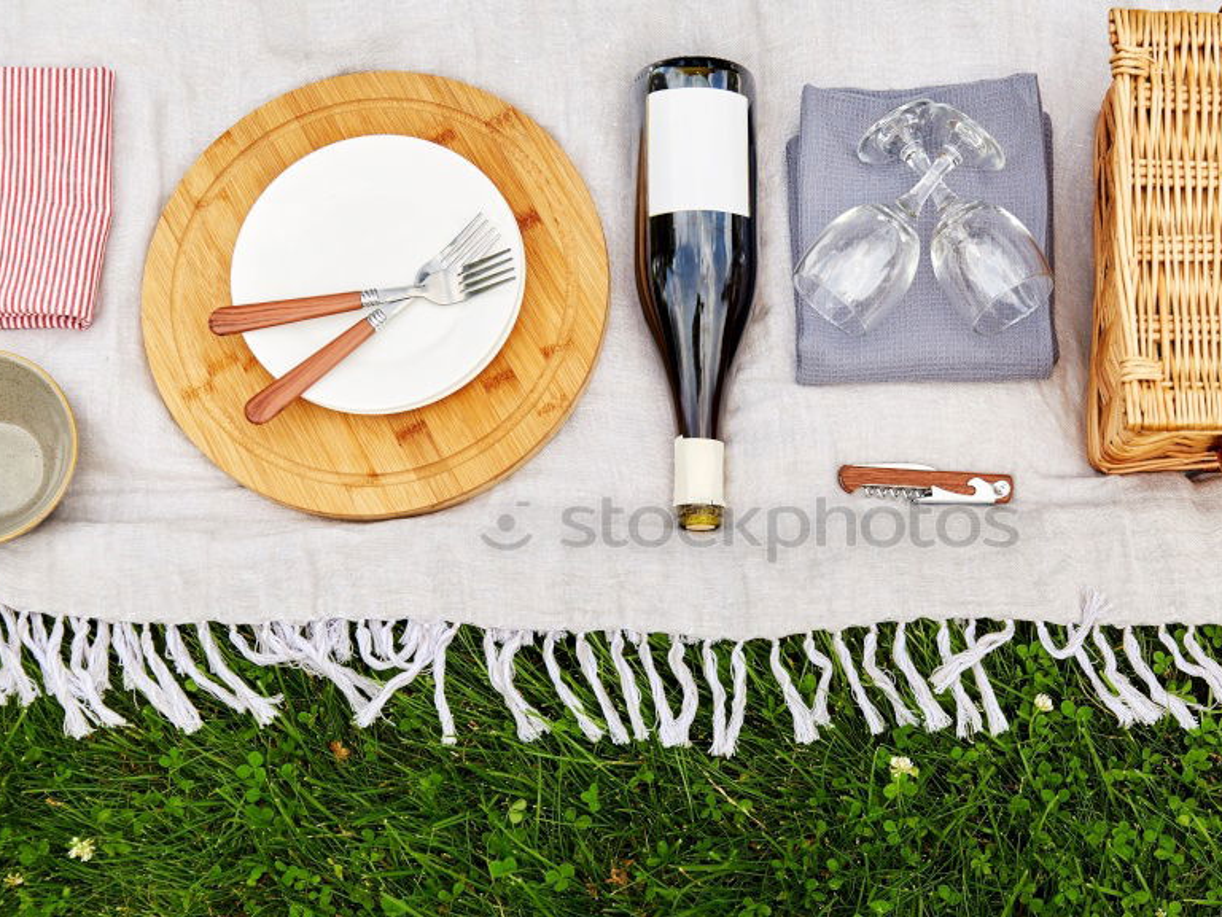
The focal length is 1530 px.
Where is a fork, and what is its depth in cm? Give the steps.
Pixel: (368, 296)
Edge pixels: (212, 331), (508, 252)
Size in pixels = sqrt((508 - 212)^2 + (331 - 252)^2) = 306 px
True size: about 19.5 cm
Depth = focal length * true size / size in pixels = 1530 * 19.5 / 306 = 97.5 cm
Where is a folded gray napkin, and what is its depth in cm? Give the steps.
Pixel: (925, 303)
Edge pixels: (915, 379), (925, 89)
Size in pixels = sqrt((925 - 915)^2 + (379 - 89)^2) = 290 px
True size: about 19.2 cm
Depth = focal length * true size / size in pixels = 1530 * 19.2 / 290 = 101.3 cm
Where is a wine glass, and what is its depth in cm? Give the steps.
Pixel: (966, 226)
Edge pixels: (906, 104), (1019, 320)
Size in pixels = sqrt((1019 - 906)^2 + (320 - 104)^2) = 244 px
True size: about 15.6 cm
Depth = focal length * true size / size in pixels = 1530 * 15.6 / 244 = 97.8 cm
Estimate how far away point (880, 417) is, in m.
1.02
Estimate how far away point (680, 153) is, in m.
0.98
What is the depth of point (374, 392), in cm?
97.0
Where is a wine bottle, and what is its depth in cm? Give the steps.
Pixel: (696, 253)
Edge pixels: (696, 59), (699, 527)
Size in pixels = sqrt((699 - 696)^2 + (527 - 59)^2) = 468 px
True size: about 30.2 cm
Depth = focal length * true size / size in pixels = 1530 * 30.2 / 468 = 98.7 cm
